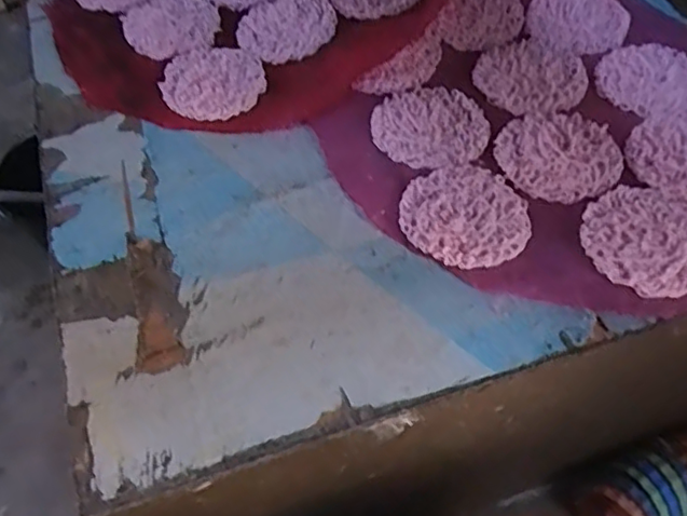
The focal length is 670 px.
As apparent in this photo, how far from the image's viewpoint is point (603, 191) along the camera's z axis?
1.409ft

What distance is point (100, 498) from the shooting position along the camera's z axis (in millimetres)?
324

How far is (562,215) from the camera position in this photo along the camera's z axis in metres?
0.423

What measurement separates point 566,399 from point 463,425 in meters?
0.075

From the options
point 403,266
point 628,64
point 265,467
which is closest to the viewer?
point 265,467

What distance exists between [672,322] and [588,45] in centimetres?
24.9

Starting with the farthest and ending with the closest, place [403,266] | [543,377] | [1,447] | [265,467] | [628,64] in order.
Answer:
1. [1,447]
2. [628,64]
3. [403,266]
4. [543,377]
5. [265,467]

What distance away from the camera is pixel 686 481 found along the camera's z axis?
19.61 inches

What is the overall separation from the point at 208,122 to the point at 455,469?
30.4 centimetres

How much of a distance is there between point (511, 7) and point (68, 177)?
1.200 ft

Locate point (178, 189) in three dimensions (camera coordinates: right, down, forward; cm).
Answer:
(-11.1, -4.6, 45.1)

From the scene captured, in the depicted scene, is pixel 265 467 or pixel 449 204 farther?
pixel 449 204

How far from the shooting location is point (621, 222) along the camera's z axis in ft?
1.345

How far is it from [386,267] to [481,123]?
0.138 m

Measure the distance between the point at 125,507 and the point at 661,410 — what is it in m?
0.390

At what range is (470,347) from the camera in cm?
37.5

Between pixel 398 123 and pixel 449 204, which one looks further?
pixel 398 123

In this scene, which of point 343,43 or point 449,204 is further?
point 343,43

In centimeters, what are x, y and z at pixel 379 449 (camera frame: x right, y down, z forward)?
(2.0, 10.6, 36.9)

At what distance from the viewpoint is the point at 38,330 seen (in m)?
1.481

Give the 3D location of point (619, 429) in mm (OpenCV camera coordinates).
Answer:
(211, 131, 510)

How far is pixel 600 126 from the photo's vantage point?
1.521ft

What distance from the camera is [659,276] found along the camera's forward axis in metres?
0.386
